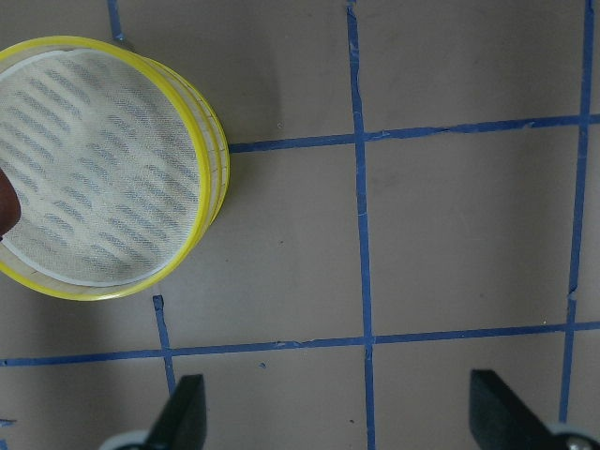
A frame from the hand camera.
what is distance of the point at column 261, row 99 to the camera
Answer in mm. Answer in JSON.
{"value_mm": 458}
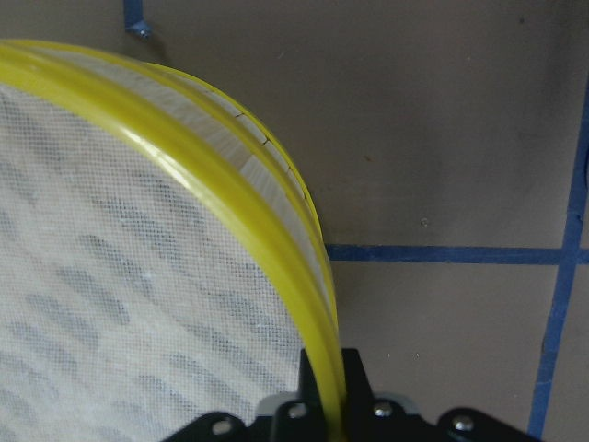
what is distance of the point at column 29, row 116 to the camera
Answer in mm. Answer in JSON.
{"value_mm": 141}
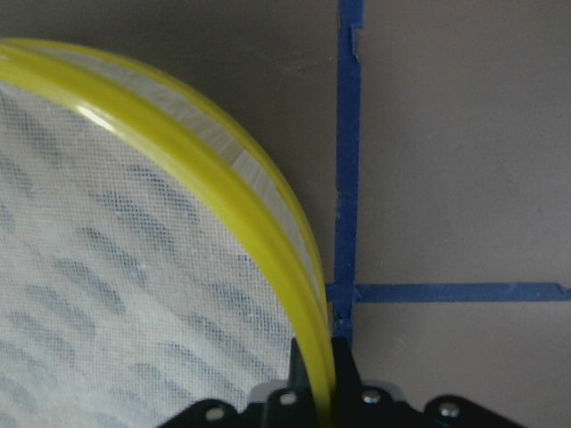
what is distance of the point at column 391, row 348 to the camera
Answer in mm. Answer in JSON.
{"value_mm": 209}
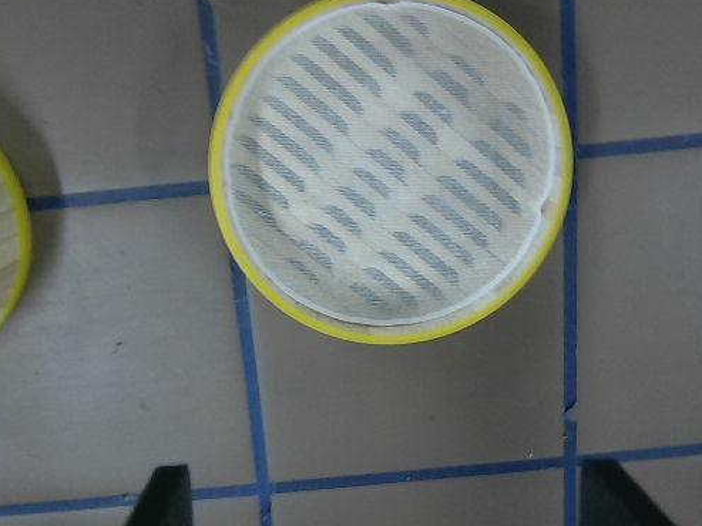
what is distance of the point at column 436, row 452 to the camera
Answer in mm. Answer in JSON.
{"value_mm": 514}
